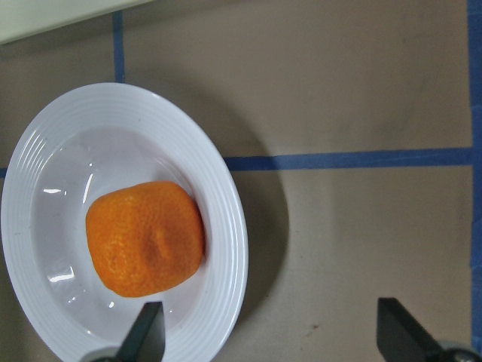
Measured along the approach axis, the fingertips are short of the plate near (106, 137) by 4 inches.
To bring the tool in line with the orange, nudge it left.
Relative to where the gripper currently aims, the plate lies 4 inches left and 3 inches up.
To bring the jaws onto the orange vertically in the wrist view, the gripper should travel 1 inch up.
